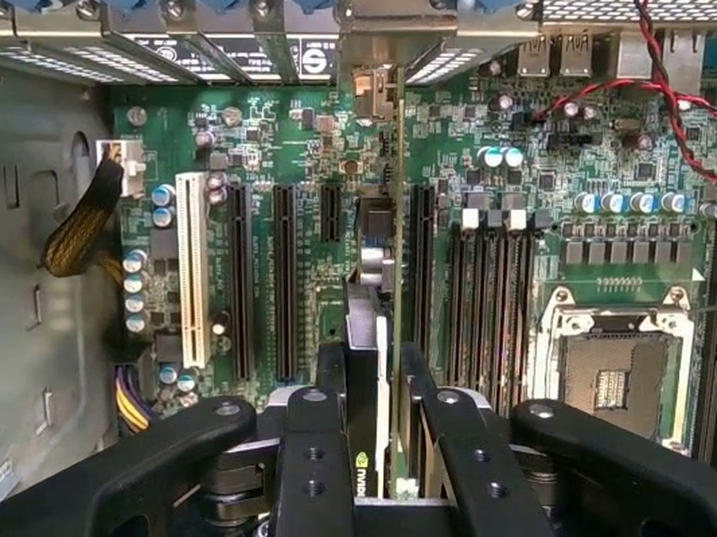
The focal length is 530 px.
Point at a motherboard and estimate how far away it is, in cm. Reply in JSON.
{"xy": [552, 267], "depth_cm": 24.4}
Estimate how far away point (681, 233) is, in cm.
24.3
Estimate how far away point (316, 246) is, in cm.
24.2
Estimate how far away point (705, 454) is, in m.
0.258
